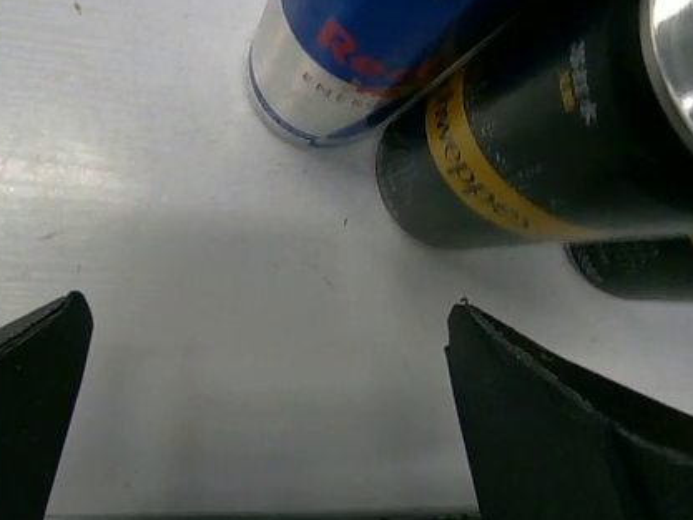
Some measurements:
- the dark can near (594,110) distance from lens: 10.7cm
- the point at (328,15) distance from lens: 14.1cm
- the point at (108,238) distance from lens: 20.4cm
